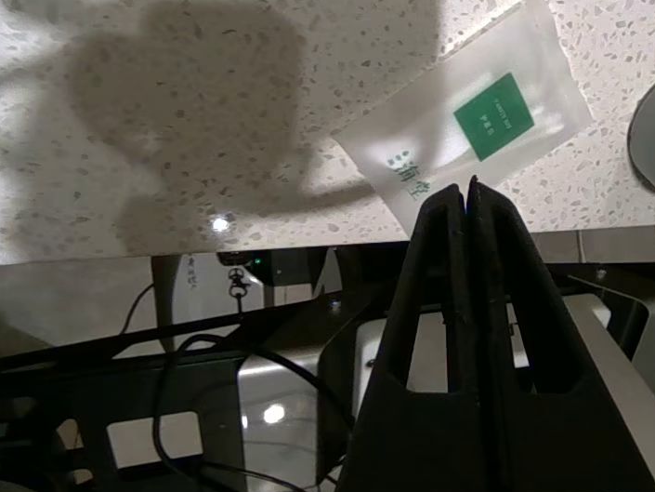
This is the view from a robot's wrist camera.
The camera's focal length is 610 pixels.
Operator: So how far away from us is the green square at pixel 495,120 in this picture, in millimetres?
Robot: 248 millimetres or so.
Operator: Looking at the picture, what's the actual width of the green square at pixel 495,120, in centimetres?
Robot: Best guess: 2.7 centimetres.
